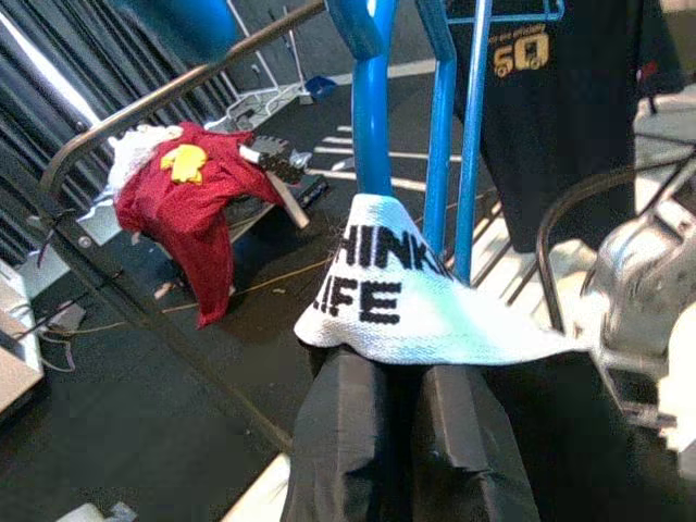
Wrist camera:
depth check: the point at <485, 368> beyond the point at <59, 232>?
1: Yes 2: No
2
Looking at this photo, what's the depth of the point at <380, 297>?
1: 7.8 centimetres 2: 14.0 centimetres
1
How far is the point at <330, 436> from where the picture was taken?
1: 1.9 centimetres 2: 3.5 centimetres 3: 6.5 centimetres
3
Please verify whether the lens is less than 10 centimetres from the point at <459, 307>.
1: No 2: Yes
2
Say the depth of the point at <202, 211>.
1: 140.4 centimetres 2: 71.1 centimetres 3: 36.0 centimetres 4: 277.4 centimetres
1
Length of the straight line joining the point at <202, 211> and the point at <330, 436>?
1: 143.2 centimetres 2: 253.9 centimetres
1
